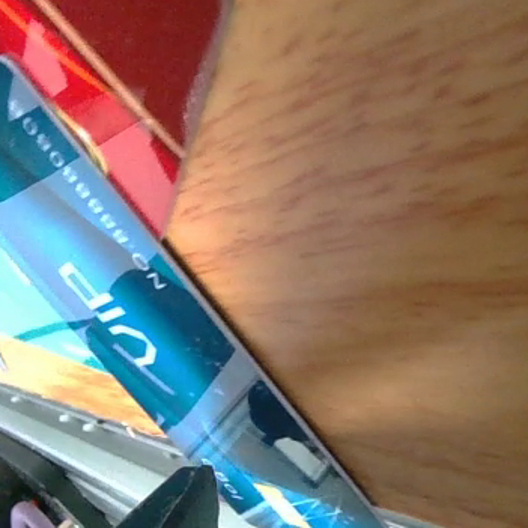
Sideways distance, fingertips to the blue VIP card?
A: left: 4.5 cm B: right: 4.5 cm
A
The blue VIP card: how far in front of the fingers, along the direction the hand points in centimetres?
1.6 cm
